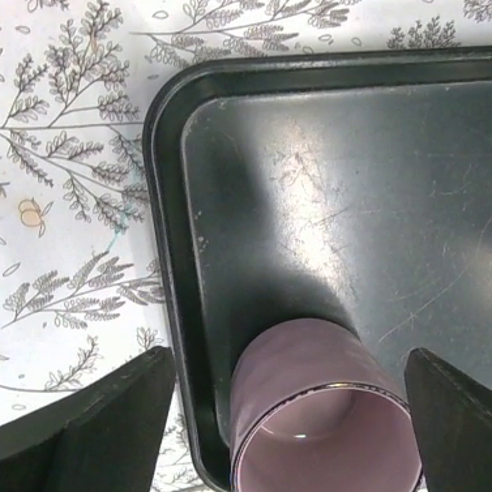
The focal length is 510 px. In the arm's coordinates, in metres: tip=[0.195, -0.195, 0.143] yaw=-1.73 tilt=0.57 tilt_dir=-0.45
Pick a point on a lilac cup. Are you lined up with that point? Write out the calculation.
Lilac cup: pixel (325, 456)
Spot straight below the gripper: (247, 250)
Error right in the image ≈ 0.038 m
Error up in the image ≈ -0.114 m
Image right, in the arm's axes = (cos(yaw), sin(yaw)) = (cos(-1.73), sin(-1.73)) = (-0.159, -0.987)
Image up, in the arm's axes = (-sin(yaw), cos(yaw)) = (0.987, -0.159)
Move = error right × image right + error up × image up = 0.038 × (-0.159, -0.987) + (-0.114) × (0.987, -0.159) = (-0.119, -0.019) m
Goal = tip + move = (0.195, -0.195) + (-0.119, -0.019) = (0.076, -0.214) m
Distance to move = √((-0.119)² + (-0.019)²) = 0.121 m
Lined up (within 0.02 m)? 0.121 ≥ 0.02, so no
